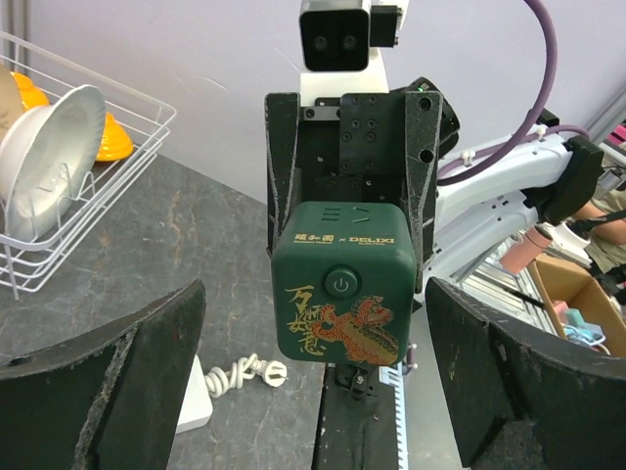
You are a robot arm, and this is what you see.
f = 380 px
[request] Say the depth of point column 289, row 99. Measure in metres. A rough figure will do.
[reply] 0.23 metres.
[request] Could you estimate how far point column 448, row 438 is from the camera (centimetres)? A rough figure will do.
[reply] 56 centimetres.
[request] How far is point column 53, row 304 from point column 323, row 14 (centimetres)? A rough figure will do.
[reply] 45 centimetres.
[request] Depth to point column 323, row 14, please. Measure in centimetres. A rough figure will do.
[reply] 22 centimetres.
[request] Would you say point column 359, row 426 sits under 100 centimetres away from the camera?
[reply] Yes.
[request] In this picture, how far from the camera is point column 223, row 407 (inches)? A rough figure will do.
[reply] 18 inches.
